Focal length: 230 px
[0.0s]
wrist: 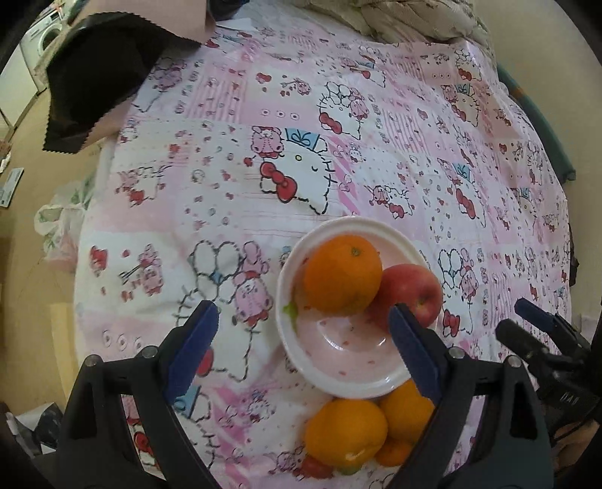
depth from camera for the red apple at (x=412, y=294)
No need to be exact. 20 centimetres.
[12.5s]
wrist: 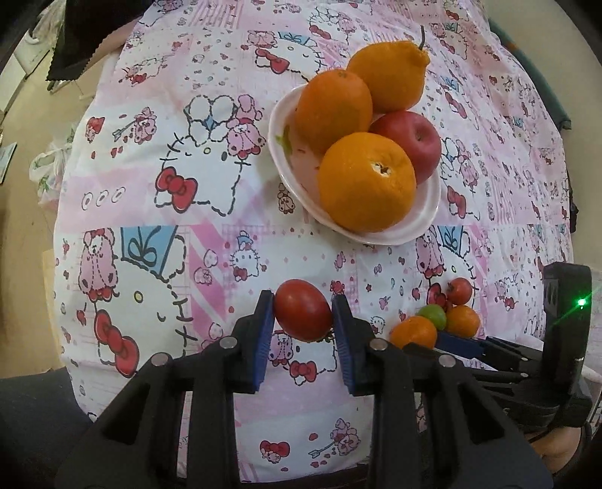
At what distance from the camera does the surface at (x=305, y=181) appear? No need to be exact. 20 centimetres.
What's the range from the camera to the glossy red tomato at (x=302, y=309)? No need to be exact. 11 centimetres.
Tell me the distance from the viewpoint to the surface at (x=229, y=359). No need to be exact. 7 centimetres.
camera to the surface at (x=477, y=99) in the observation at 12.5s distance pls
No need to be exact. 35 centimetres.
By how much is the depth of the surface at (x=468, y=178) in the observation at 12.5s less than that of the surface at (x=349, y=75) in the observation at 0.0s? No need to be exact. 11 centimetres.
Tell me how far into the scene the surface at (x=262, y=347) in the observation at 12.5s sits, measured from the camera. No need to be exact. 8 centimetres.
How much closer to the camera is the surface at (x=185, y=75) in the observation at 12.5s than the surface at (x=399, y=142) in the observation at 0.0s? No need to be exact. 17 centimetres.
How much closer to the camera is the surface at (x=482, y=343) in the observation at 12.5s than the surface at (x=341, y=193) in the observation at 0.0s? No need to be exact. 14 centimetres.
